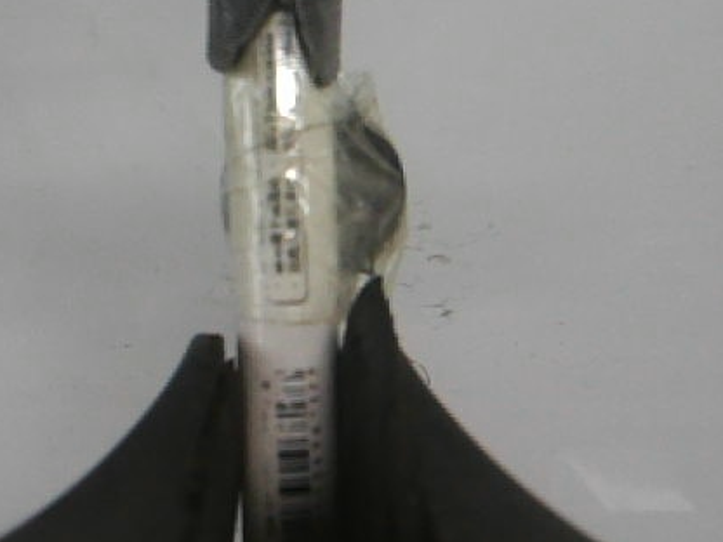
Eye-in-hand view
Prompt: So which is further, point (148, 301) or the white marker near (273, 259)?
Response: point (148, 301)

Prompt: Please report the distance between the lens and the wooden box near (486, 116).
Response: No wooden box in view, so I can't say.

